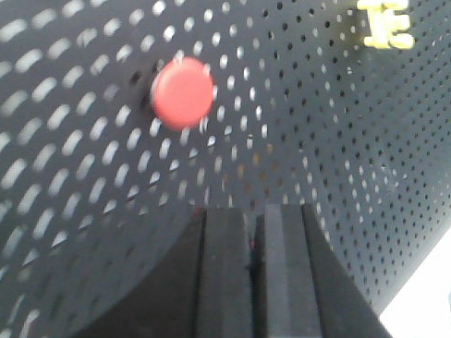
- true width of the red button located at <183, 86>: 3.7cm
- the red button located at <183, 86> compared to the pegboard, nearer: The red button
